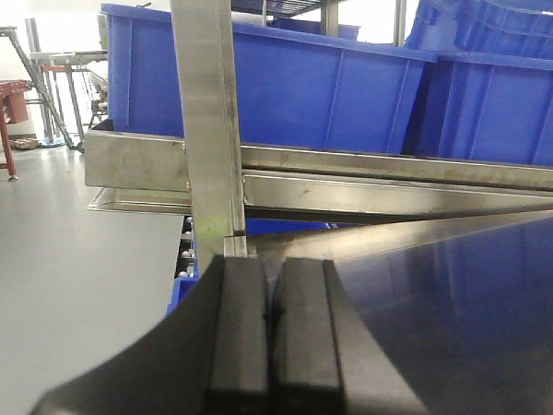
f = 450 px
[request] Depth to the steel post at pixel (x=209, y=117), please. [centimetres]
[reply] 47.7 centimetres
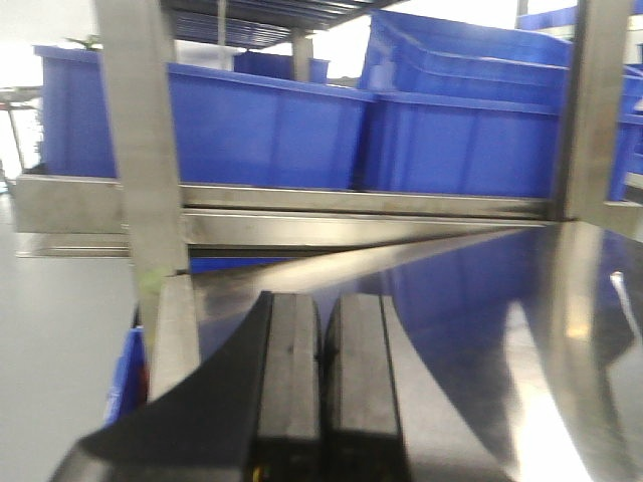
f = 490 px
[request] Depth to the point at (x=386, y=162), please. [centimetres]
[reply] 72.4 centimetres
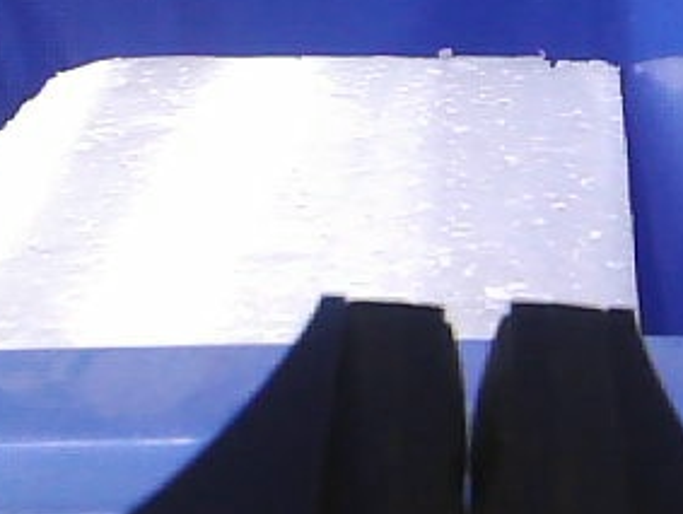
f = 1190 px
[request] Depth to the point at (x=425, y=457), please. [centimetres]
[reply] 9.6 centimetres
